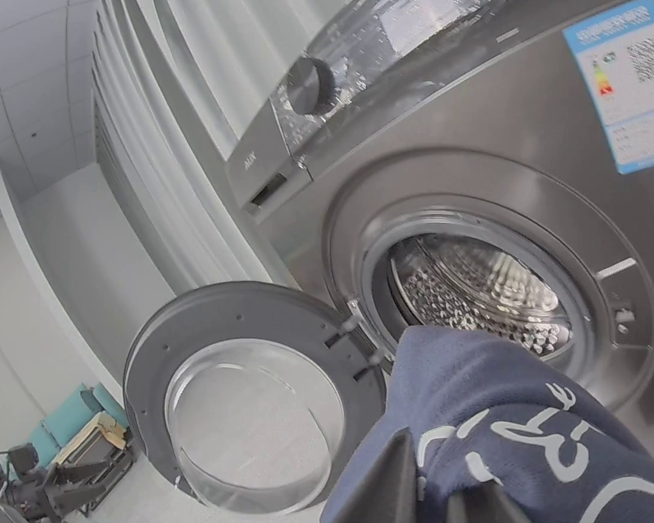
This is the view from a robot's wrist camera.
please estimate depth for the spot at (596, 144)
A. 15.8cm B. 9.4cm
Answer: A
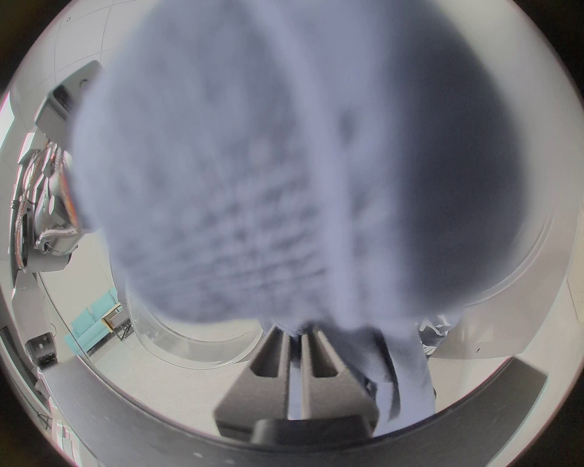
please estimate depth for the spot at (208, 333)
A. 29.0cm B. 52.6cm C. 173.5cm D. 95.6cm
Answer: A
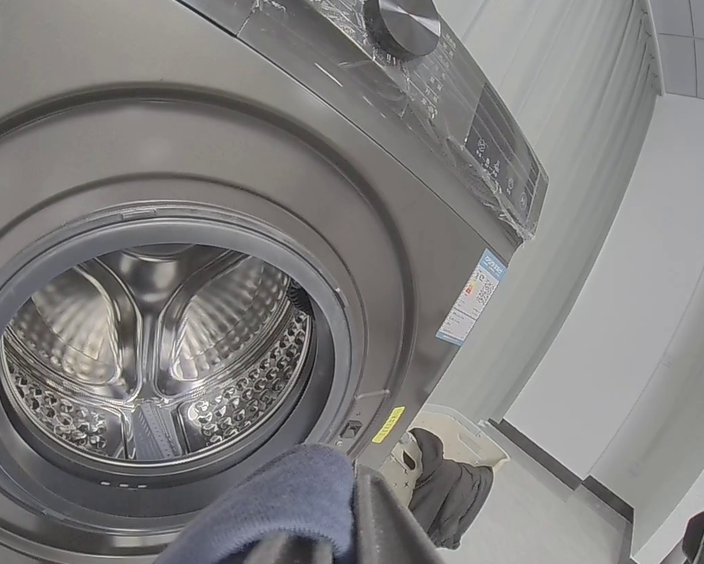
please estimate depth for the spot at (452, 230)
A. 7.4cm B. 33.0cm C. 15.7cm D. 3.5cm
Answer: B
